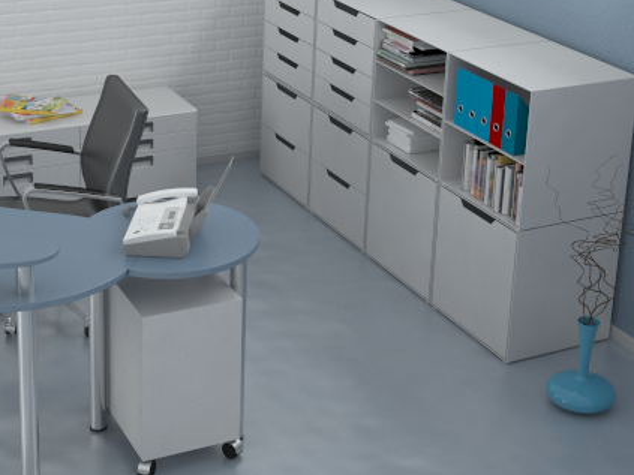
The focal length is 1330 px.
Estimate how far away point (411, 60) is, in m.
5.90
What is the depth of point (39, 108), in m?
6.51
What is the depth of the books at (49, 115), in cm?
654.5
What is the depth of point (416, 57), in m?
5.88
